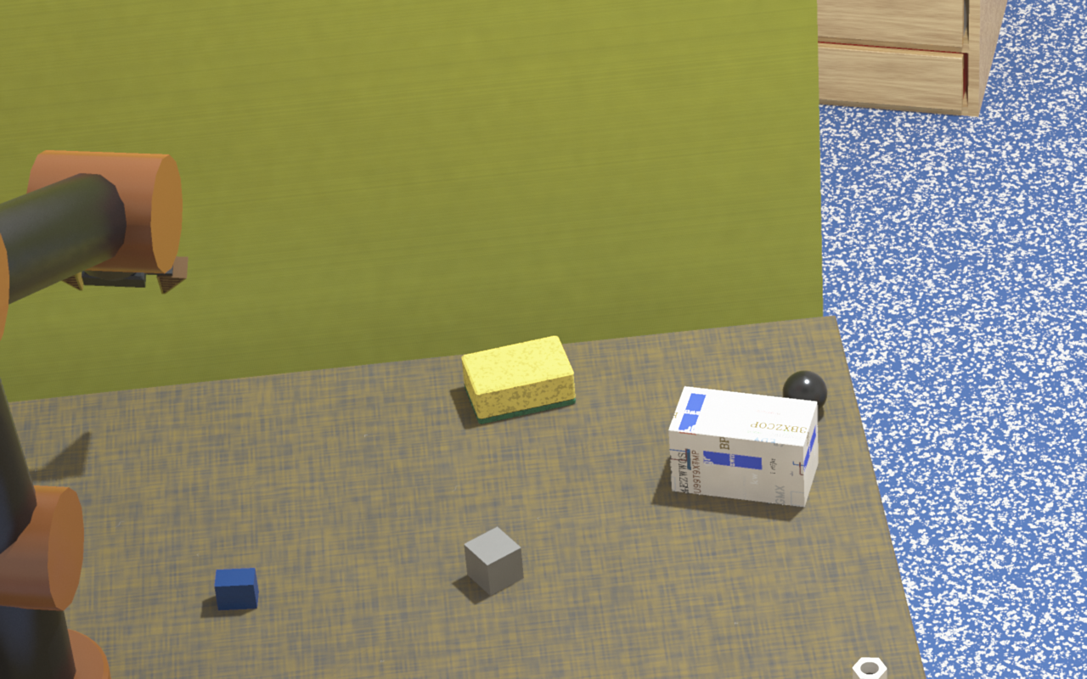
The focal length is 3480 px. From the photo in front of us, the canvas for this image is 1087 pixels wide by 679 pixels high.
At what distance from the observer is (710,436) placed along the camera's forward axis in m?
3.192

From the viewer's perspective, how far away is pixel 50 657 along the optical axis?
3.002 metres

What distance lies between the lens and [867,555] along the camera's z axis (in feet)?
10.365

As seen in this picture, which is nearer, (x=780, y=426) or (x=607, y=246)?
(x=780, y=426)

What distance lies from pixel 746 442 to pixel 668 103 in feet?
1.424

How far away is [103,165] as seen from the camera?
304.7 centimetres

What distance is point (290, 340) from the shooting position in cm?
360.3

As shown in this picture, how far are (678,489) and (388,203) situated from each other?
1.558 ft

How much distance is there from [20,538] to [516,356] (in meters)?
0.629

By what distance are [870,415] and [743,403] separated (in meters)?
1.262

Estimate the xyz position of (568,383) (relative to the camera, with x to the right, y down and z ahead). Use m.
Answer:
(0.024, 0.042, 3.338)

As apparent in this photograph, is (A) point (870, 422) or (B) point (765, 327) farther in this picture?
(A) point (870, 422)

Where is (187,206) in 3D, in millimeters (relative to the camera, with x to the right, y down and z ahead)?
(-357, -133, 3488)

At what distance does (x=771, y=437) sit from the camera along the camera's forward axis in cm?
318.2

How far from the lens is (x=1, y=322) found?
2.751 m

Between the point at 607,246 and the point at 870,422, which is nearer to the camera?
the point at 607,246

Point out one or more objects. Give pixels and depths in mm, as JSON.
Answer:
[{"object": "block", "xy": [493, 561], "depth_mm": 3130}, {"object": "sponge", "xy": [518, 379], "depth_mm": 3329}]

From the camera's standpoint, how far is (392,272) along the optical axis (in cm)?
356.1
